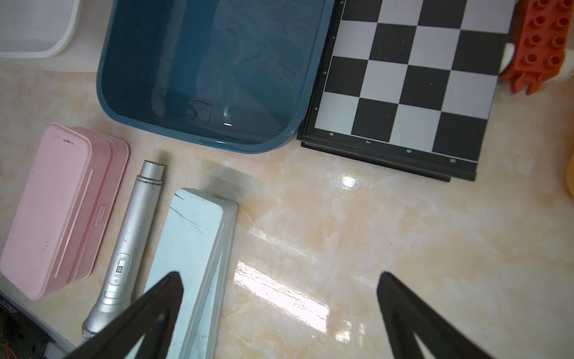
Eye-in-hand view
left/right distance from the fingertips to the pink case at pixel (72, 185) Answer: left: 25.8 cm
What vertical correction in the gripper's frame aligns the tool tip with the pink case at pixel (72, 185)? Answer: down: 3.6 cm
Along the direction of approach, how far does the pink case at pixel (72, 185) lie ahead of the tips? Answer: about 15.0 cm
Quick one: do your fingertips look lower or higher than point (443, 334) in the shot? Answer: higher
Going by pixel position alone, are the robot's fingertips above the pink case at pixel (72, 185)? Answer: no
